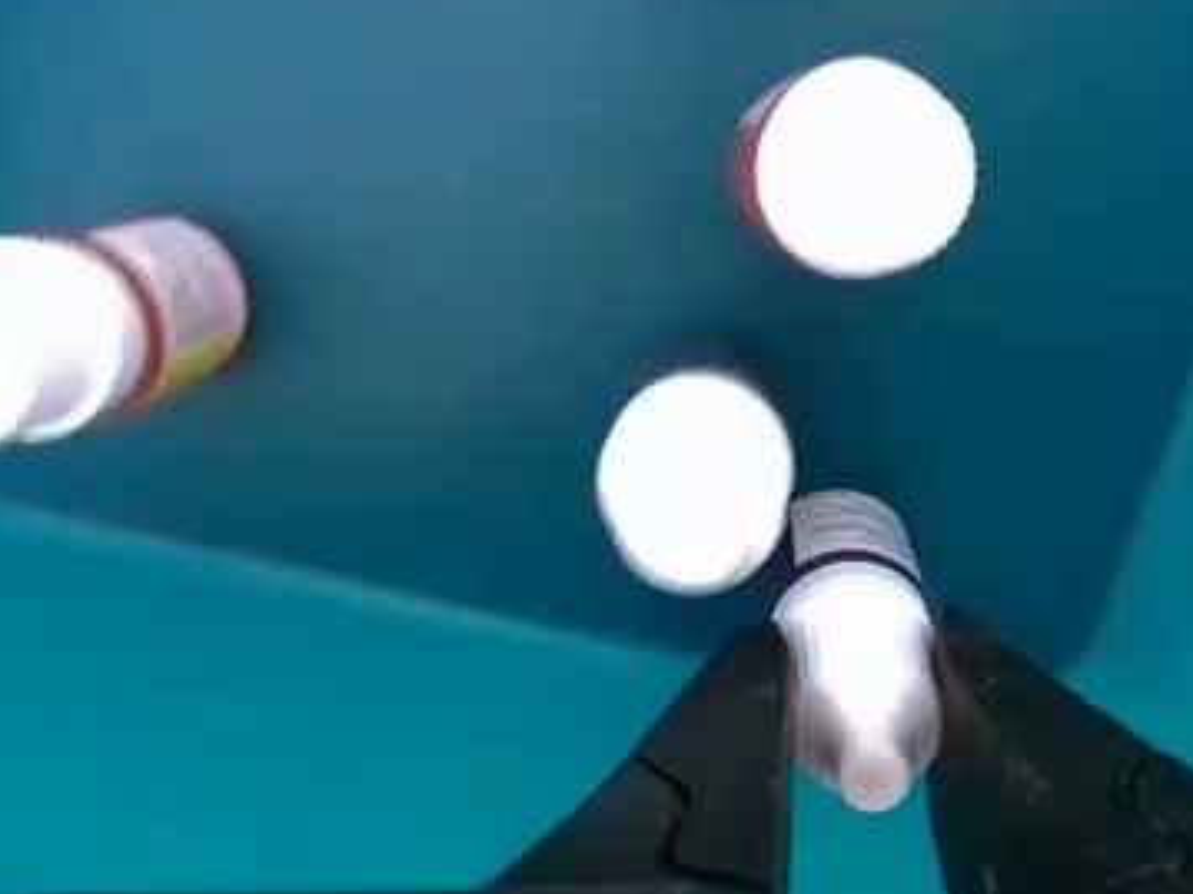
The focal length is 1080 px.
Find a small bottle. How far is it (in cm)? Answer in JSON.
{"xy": [28, 337], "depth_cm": 9.0}
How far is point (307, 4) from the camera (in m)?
0.112
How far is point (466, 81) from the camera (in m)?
0.115
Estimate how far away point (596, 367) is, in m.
0.126
